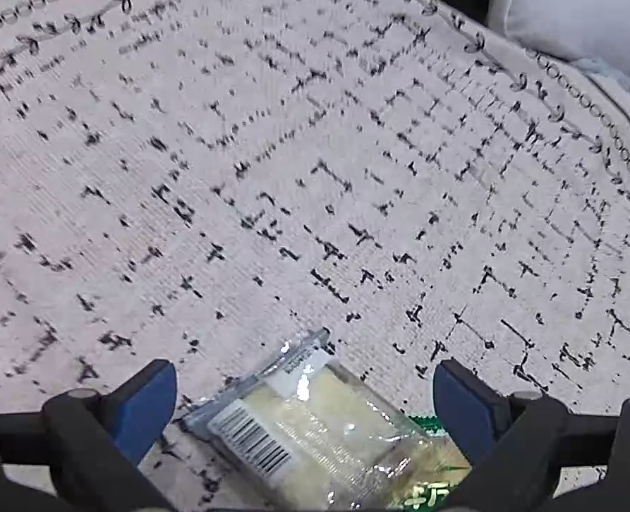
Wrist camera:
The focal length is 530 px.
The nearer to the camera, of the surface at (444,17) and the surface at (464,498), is the surface at (464,498).
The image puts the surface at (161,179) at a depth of nine inches.
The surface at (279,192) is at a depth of ten inches.
